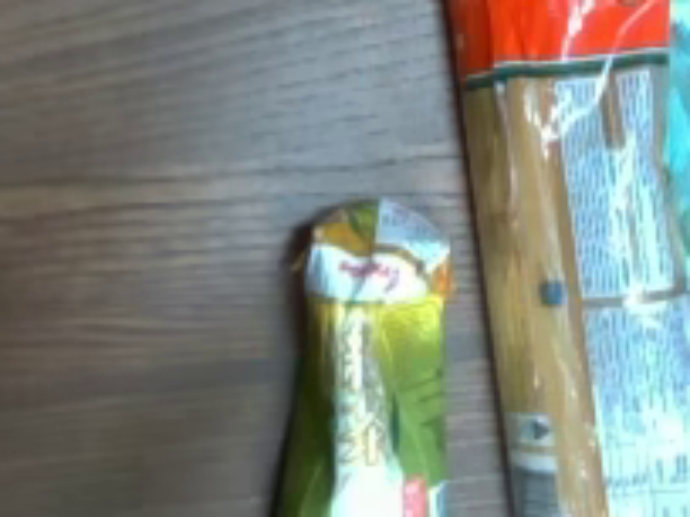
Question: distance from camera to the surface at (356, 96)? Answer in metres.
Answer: Maybe 0.405 m.

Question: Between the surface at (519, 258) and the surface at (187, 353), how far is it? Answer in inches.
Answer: ~4.9 in

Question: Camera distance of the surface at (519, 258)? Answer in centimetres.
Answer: The camera is 37.8 cm from the surface at (519, 258).

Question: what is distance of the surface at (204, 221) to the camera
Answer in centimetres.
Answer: 40.1 cm from the camera.

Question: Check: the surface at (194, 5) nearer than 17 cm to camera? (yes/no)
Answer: no

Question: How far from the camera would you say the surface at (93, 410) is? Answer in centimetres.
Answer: 40.1 cm.

